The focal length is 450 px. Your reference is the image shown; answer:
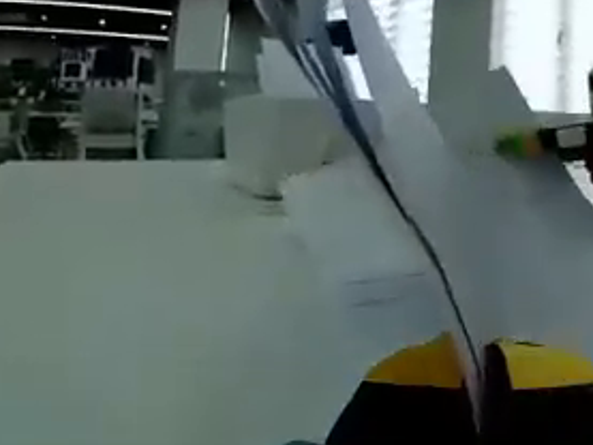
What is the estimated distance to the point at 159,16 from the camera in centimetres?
593.0

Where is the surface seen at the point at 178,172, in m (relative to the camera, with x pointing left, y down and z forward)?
(0.256, -0.093, 0.940)

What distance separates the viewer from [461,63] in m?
3.076

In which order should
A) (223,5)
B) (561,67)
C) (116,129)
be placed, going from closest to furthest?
(561,67) → (116,129) → (223,5)

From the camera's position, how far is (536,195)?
43.5cm

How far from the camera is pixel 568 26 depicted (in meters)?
2.278

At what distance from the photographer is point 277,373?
22.7 cm

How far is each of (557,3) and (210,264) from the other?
9.729ft

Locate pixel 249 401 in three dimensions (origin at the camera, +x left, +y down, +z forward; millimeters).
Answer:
(28, 83, 202)

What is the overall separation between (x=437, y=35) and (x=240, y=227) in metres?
3.346

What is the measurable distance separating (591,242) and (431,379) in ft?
1.346

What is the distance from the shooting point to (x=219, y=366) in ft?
0.764

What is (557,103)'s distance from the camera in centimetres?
244.7

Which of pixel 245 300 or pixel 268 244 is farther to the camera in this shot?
pixel 268 244

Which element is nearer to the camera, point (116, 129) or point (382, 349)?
point (382, 349)

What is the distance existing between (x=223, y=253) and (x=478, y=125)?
303 millimetres

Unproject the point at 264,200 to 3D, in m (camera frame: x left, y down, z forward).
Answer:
(0.049, -0.032, 0.679)

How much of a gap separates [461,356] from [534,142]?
402 mm

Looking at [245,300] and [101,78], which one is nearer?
[245,300]

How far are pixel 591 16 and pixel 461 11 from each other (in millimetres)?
1116

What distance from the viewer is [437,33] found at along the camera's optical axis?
3.264 meters

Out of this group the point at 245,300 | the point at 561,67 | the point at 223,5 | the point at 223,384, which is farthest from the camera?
the point at 223,5

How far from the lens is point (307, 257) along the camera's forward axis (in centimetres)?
41.6
